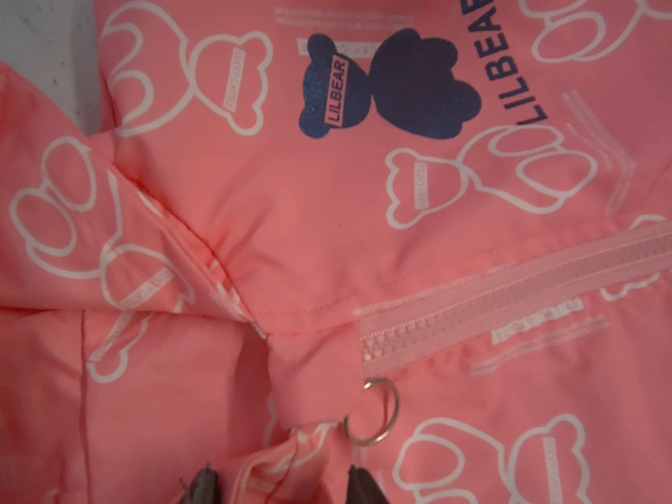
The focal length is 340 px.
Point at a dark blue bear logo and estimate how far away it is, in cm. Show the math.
Position in the image: (427, 102)
Opposite edges: (303, 83), (468, 83)
Size in the image = 468 − 303 = 165 px
Actual size ≈ 6.6 cm
Depth = focal length × actual size / size in the image = 340 × 6.6 / 165 = 13.6 cm
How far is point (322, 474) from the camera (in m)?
0.10
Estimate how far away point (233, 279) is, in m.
0.11
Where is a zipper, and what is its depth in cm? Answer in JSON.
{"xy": [406, 328], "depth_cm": 11.1}
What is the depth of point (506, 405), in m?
0.11
